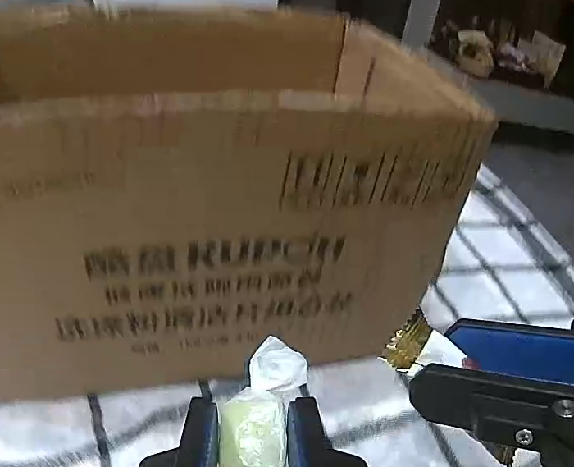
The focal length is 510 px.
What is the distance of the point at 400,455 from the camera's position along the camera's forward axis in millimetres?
231

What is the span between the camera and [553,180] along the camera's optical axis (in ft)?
7.604

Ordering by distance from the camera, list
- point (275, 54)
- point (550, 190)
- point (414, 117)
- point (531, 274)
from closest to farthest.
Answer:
point (414, 117), point (275, 54), point (531, 274), point (550, 190)

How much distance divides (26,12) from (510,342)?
27.3 cm

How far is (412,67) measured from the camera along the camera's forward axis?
0.816 ft

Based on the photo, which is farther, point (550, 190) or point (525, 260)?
point (550, 190)

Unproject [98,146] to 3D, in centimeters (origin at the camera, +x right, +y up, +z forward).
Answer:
(-5.7, 2.7, 14.5)

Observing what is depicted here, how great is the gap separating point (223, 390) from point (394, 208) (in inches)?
4.90

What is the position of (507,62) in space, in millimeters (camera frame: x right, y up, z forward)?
(1062, 837, 2176)

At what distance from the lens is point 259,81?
11.88 inches

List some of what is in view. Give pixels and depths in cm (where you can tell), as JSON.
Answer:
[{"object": "clear twisted wrapper", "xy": [252, 443]}, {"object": "open brown cardboard box", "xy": [175, 220], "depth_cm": 17.2}]

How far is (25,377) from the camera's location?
0.198 m

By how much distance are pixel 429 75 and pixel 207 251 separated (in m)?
0.142

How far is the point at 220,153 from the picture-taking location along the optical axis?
16.1cm

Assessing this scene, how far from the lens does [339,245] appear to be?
0.206 meters

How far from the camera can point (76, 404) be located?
22.0 cm

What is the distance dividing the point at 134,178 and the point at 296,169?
0.055 m

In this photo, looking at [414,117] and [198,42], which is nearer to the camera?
[414,117]
